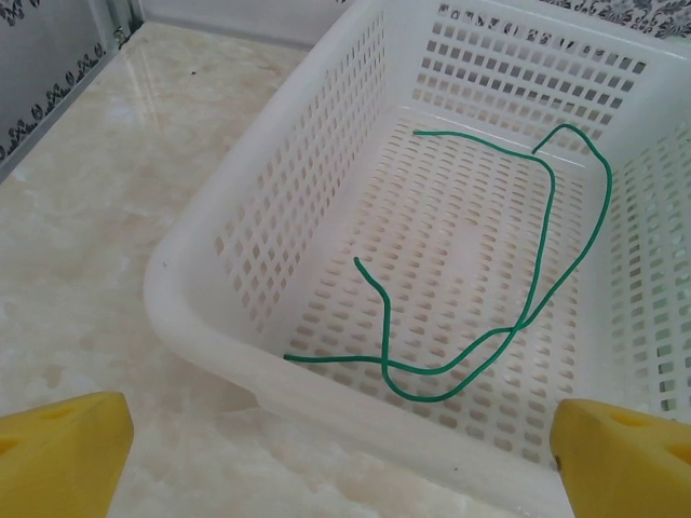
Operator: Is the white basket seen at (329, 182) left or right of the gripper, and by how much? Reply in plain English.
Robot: About 0.8 cm to the left, I think.
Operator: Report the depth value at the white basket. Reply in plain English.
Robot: That's 29.2 cm.
